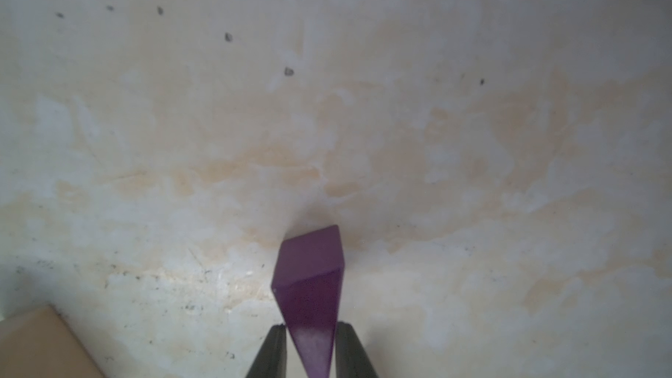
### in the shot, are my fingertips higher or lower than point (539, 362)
Higher.

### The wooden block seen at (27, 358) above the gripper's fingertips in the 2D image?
No.

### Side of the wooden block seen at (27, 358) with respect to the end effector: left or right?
Left.

